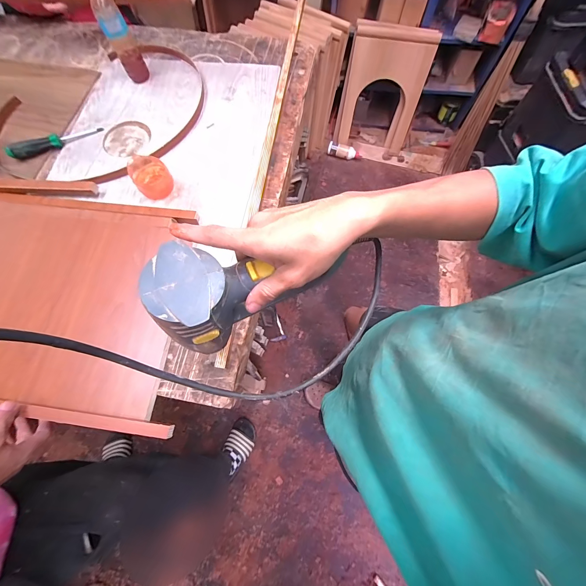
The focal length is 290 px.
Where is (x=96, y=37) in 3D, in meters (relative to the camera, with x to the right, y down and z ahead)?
(-0.569, -0.740, 0.829)

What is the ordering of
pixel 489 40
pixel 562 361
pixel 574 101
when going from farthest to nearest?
pixel 489 40, pixel 574 101, pixel 562 361

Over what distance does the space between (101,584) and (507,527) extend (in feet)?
4.874

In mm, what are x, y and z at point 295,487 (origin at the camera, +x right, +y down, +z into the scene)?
(10, 781, 1146)

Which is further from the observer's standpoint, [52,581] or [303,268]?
[52,581]

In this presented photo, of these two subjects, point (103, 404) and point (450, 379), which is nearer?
point (450, 379)

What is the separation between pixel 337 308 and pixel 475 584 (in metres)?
1.248

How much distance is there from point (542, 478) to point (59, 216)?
798 millimetres

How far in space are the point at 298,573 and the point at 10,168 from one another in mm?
1520

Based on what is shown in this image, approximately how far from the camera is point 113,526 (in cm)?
56.5

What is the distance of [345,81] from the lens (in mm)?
1535

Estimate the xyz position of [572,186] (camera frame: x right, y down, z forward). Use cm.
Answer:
(25.3, -9.6, 25.9)

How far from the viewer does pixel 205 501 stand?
1082 millimetres

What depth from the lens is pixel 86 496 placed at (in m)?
0.550

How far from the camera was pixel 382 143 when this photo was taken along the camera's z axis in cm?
170.4

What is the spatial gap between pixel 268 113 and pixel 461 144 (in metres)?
1.414

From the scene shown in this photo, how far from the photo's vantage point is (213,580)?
103.6 centimetres

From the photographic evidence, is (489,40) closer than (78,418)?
No

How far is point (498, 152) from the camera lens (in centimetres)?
153.0

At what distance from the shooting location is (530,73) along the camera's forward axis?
133.2 cm

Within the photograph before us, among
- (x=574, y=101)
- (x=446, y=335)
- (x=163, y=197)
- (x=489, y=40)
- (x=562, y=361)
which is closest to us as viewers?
(x=562, y=361)

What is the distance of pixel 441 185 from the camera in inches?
10.99

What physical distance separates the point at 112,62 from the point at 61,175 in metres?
0.385
